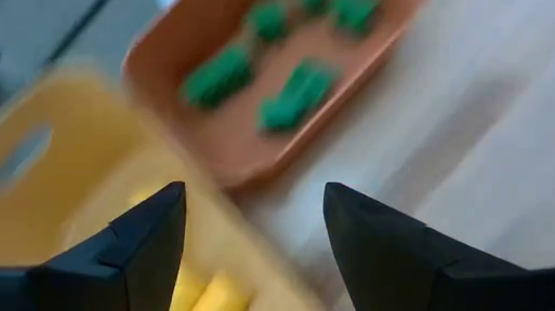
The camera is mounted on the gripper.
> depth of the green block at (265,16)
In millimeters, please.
307 mm
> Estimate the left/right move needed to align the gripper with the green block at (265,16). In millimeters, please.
right 23 mm
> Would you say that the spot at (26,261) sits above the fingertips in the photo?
no
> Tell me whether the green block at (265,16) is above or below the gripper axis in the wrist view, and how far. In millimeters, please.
up 51 mm
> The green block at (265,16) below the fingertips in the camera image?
no
